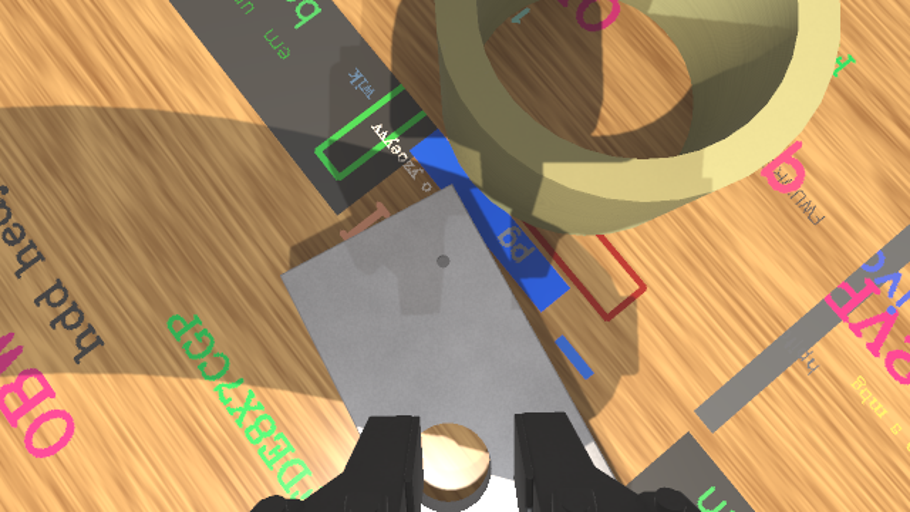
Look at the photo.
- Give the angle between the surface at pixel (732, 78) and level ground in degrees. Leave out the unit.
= 90
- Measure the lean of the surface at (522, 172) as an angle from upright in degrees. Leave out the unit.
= 1
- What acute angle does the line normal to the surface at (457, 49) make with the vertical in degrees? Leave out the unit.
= 0
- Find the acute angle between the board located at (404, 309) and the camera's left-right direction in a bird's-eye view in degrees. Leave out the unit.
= 62
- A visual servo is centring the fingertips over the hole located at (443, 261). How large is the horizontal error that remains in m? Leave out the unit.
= 0.05
